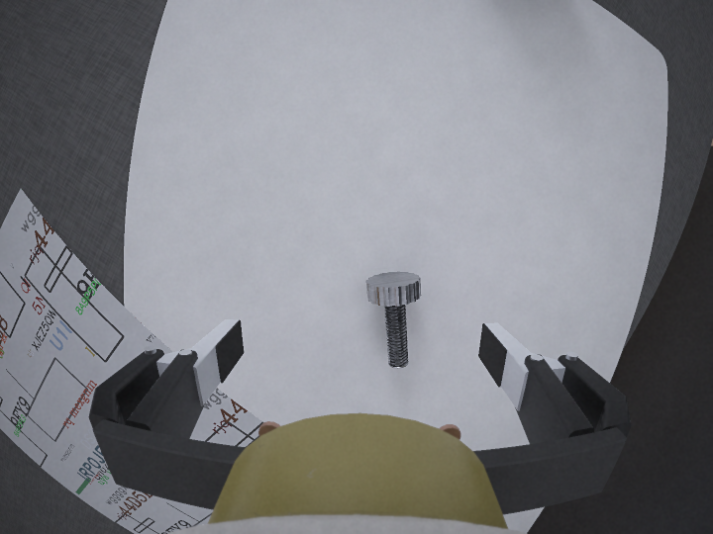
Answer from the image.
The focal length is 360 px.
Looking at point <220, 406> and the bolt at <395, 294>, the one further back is point <220, 406>.
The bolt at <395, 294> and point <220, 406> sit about 133 millimeters from each other.
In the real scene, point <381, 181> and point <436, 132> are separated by 43 millimeters, point to point.
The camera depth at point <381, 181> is 189 millimeters.
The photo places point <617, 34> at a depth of 190 millimeters.
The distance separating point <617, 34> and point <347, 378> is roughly 336 millimeters.
